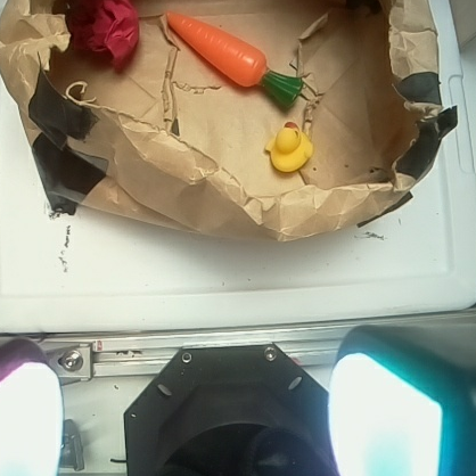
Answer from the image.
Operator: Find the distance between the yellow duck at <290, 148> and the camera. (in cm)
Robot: approx. 27.8 cm
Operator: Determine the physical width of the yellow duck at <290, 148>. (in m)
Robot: approx. 0.032 m
